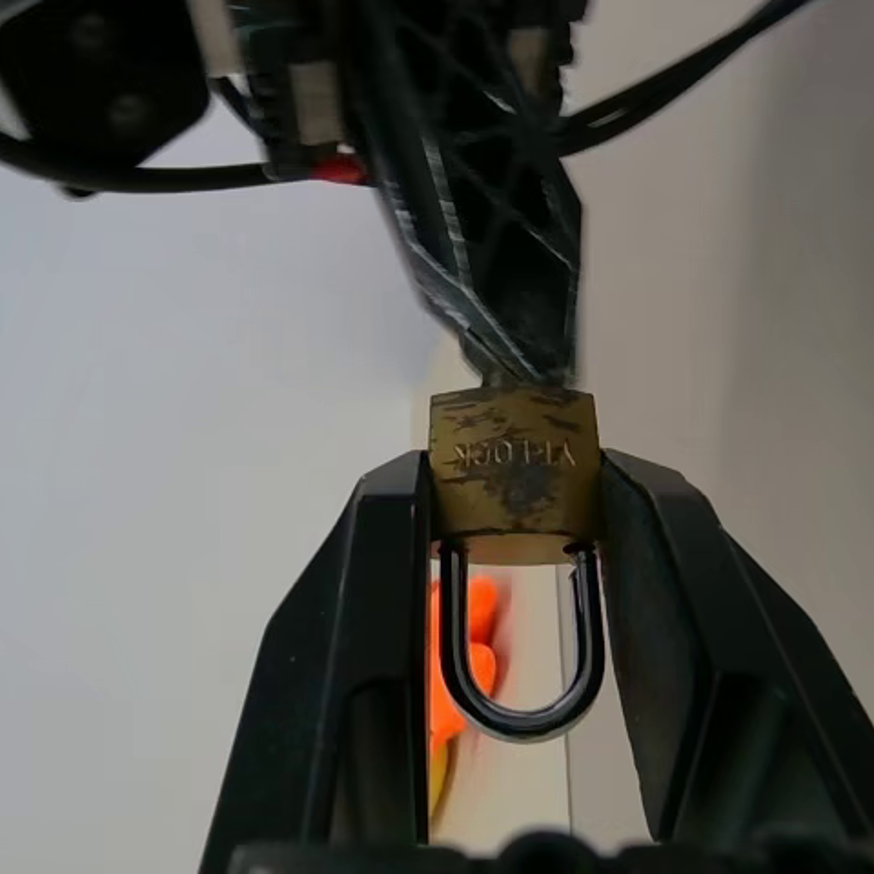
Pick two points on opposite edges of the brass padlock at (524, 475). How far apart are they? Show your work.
Actual size ≈ 2.2 cm
Edges: (434, 475), (598, 475)
Size in pixels = 598 - 434 = 164 px
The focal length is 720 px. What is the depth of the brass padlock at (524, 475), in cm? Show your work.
Depth = focal length * actual size / size in pixels = 720 * 2.2 / 164 = 9.7 cm
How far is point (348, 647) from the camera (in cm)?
6.2
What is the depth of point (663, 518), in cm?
7.5
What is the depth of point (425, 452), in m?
0.101
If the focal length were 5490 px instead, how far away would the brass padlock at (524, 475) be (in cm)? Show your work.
Depth = focal length * actual size / size in pixels = 5490 * 2.2 / 164 = 73.6 cm
